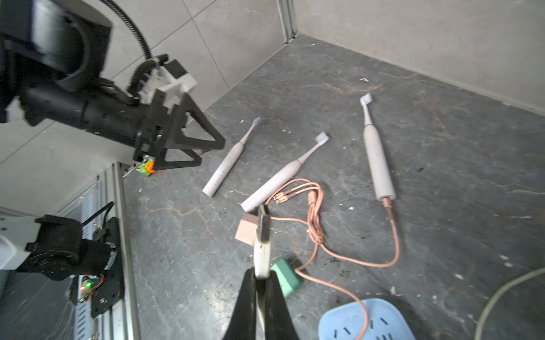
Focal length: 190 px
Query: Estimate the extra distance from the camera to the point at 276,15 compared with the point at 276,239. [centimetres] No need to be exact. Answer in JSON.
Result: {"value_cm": 30}
